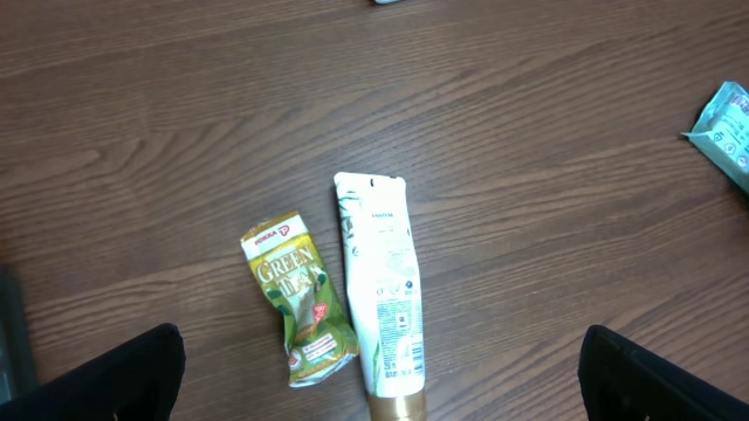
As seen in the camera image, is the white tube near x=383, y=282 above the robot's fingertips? Yes.
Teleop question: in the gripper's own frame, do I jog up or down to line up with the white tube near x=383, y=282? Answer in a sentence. In the gripper's own frame, the vertical direction toward the white tube near x=383, y=282 is down.
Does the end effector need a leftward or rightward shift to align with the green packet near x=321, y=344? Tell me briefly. Left!
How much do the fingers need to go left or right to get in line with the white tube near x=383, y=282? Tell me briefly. From here, 6 mm to the right.
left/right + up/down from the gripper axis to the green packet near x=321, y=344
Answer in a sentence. You'd move 40 mm to the left and 140 mm down.
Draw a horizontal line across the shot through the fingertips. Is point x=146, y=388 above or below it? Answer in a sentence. Point x=146, y=388 appears below the fingertips in the shot.
